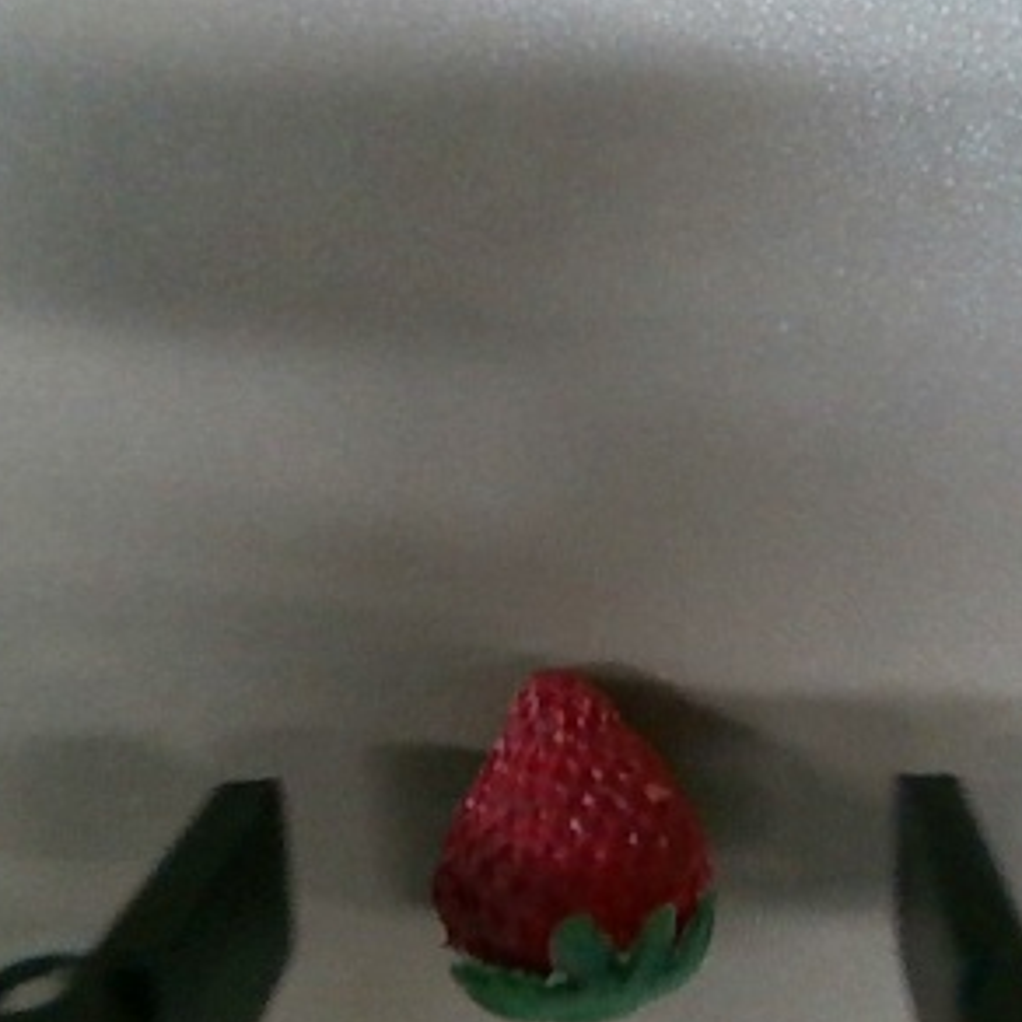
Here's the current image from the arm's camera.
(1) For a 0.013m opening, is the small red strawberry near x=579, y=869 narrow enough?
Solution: Nope
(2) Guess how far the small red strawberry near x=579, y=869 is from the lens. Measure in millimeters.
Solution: ~143mm
